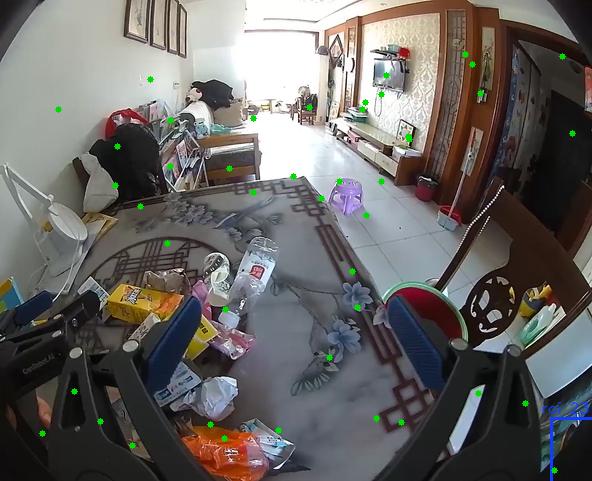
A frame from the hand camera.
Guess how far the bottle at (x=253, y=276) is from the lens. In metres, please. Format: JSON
{"estimate_m": 0.36}

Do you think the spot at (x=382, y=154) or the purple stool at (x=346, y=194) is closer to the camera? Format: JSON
{"estimate": "purple stool at (x=346, y=194)"}

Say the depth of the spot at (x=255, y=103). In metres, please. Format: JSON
{"estimate_m": 4.58}

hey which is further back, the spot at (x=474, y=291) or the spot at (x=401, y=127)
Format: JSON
{"estimate": "spot at (x=401, y=127)"}

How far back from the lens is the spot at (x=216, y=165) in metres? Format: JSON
{"estimate_m": 1.99}

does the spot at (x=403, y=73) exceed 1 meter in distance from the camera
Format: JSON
{"estimate": true}

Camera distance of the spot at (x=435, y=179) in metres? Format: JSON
{"estimate_m": 2.10}

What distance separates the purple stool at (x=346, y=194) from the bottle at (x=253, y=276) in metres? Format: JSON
{"estimate_m": 1.63}

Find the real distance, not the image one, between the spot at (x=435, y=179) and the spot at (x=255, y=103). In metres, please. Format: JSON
{"estimate_m": 4.22}

